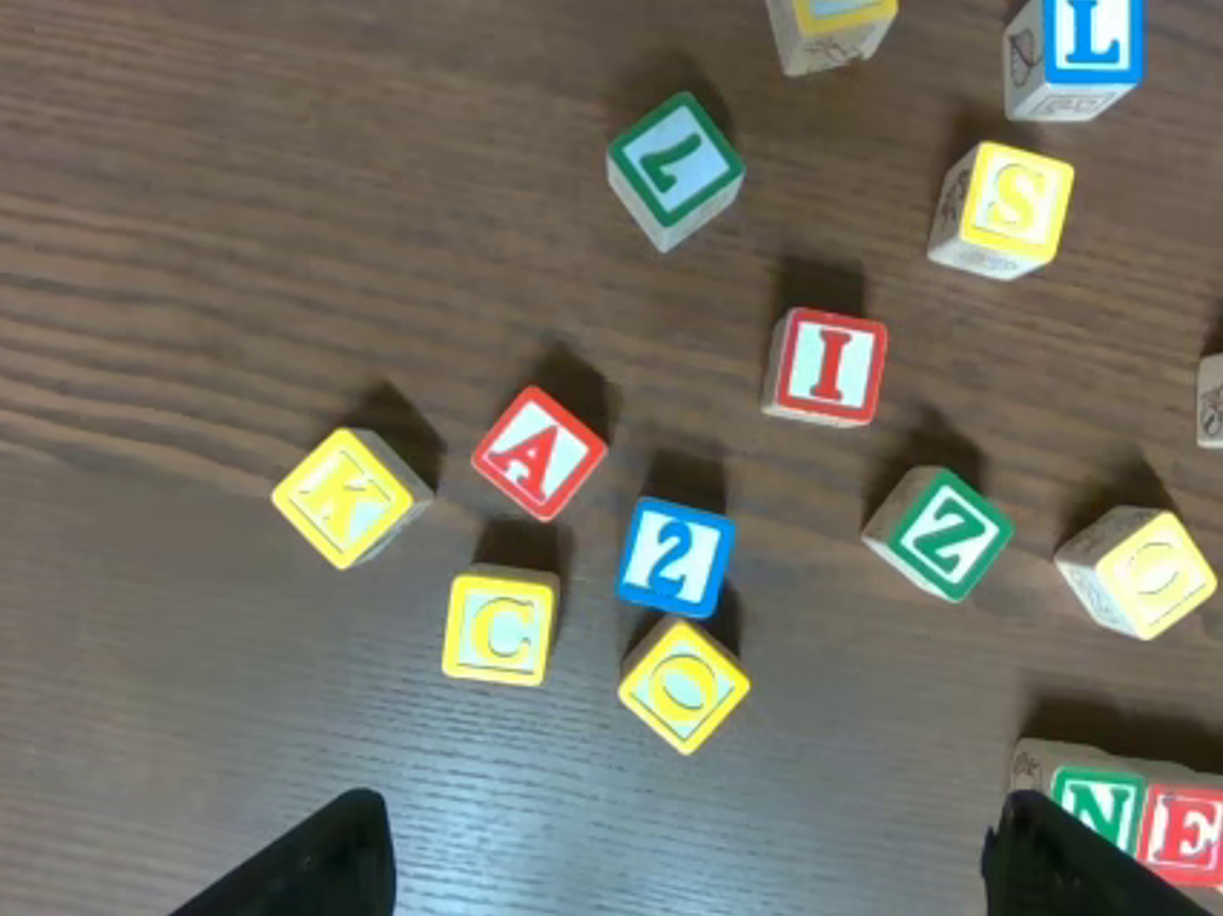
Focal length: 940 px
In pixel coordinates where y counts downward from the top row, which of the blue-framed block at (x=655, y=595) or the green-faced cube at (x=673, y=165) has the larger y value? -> the blue-framed block
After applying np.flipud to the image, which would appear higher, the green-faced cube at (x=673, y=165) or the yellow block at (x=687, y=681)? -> the yellow block
